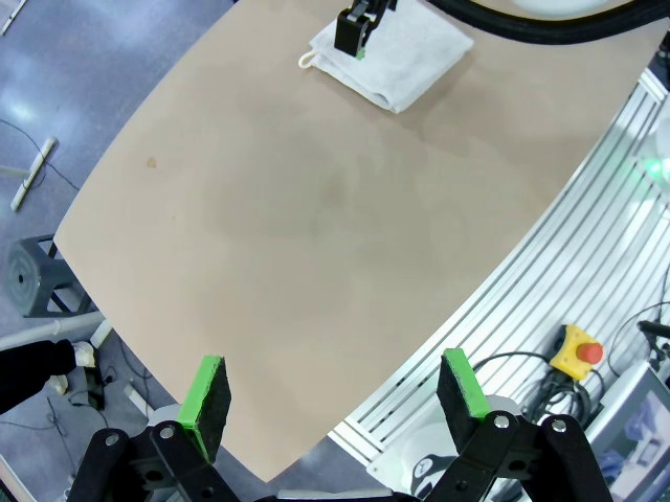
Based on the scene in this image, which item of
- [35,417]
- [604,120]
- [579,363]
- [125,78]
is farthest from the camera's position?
[35,417]

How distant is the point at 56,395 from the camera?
63.64 inches

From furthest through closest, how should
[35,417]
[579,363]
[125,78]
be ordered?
[35,417], [125,78], [579,363]

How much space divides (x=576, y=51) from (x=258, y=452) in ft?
2.75

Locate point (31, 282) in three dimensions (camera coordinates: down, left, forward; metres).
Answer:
(0.096, 1.167, 1.138)

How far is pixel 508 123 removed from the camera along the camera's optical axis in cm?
49.1

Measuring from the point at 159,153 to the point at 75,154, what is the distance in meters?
1.48

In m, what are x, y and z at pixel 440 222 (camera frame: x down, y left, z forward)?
(-0.049, -0.146, 0.507)

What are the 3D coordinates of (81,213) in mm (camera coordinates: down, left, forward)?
(-80, 459, 582)

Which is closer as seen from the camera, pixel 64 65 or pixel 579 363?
pixel 579 363

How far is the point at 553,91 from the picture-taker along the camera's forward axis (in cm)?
47.9

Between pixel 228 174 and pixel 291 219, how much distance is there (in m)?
0.12

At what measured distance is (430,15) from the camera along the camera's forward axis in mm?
499

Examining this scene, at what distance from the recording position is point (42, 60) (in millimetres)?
1603

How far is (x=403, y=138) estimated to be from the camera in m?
0.51

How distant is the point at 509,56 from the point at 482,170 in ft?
0.65

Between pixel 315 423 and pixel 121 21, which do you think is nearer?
pixel 315 423

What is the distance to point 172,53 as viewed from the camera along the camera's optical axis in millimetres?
1489

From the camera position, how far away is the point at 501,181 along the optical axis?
0.49m

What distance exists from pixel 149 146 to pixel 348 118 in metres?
0.33

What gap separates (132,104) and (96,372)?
130.1 cm

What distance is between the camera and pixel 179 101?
553 millimetres
